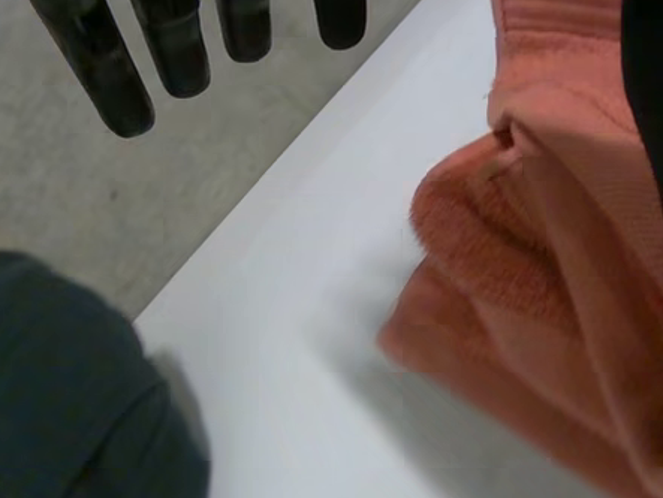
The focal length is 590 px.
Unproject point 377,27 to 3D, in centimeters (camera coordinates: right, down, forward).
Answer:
(5.2, -24.8, 65.7)

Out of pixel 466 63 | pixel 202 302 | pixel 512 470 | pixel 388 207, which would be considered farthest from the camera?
pixel 202 302

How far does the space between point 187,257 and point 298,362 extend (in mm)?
395

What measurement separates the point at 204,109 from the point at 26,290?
0.355m

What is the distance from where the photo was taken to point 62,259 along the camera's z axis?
1.984ft

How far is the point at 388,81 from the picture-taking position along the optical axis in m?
0.512

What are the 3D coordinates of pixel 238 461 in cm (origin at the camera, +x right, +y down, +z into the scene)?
(-4.0, 9.2, 25.3)

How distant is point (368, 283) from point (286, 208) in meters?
0.212

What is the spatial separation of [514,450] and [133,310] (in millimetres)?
547

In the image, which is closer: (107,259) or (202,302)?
(202,302)

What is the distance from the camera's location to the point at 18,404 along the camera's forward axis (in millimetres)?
247

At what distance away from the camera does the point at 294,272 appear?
36.0cm

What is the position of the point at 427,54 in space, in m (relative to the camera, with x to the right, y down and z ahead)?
(0.077, -0.156, 0.471)

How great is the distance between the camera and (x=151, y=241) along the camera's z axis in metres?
0.628

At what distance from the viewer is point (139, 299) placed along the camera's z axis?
2.083ft

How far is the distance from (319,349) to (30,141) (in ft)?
1.455

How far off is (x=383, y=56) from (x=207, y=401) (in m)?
0.414

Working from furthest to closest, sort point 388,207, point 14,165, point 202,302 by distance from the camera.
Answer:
point 14,165 > point 202,302 > point 388,207

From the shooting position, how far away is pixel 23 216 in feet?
1.924

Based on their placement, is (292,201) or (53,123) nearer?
(292,201)

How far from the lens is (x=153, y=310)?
595 millimetres

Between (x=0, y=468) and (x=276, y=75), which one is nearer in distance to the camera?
(x=0, y=468)

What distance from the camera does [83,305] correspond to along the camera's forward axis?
12.34 inches
